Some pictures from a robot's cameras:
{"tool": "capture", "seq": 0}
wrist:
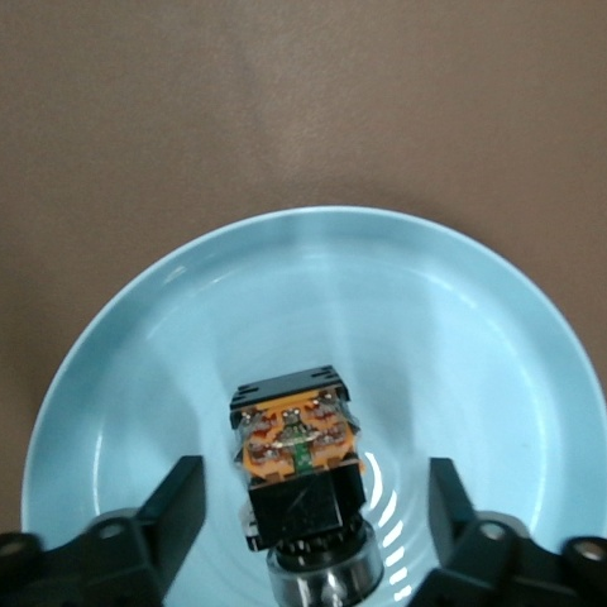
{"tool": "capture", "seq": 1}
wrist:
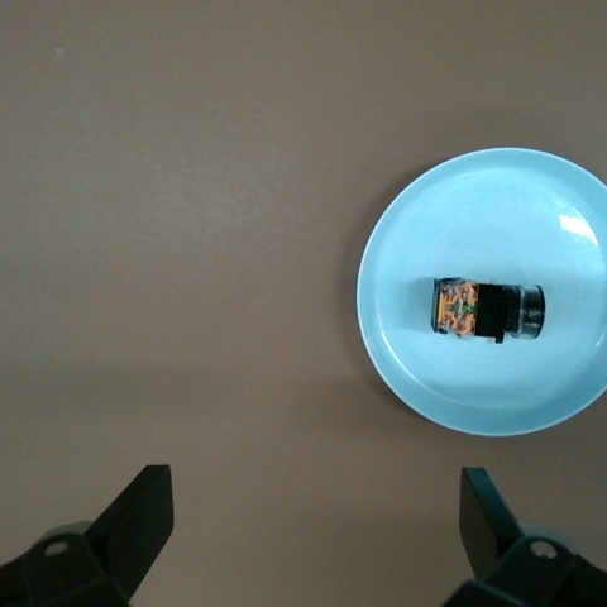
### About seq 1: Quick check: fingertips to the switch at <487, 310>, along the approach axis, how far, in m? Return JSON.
{"result_m": 0.142}

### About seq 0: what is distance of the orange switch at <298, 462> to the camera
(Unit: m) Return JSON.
{"result_m": 0.140}

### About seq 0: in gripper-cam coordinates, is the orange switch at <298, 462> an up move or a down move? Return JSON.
{"result": "up"}

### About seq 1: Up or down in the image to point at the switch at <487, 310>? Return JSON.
{"result": "up"}

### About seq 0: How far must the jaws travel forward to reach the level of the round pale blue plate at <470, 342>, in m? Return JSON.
{"result_m": 0.012}

